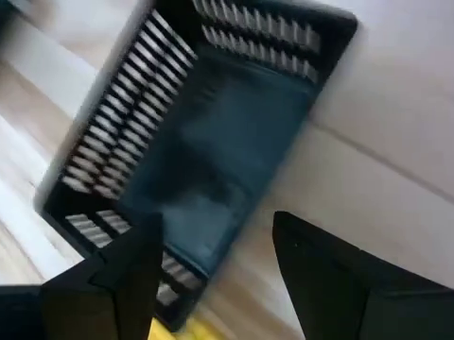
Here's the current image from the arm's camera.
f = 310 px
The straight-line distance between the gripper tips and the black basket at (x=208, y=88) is 12.5cm.
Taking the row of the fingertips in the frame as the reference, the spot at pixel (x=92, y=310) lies below it.
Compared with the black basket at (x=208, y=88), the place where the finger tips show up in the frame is lower.
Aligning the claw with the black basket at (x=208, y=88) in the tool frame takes 0.3cm to the right and 3.9cm up.
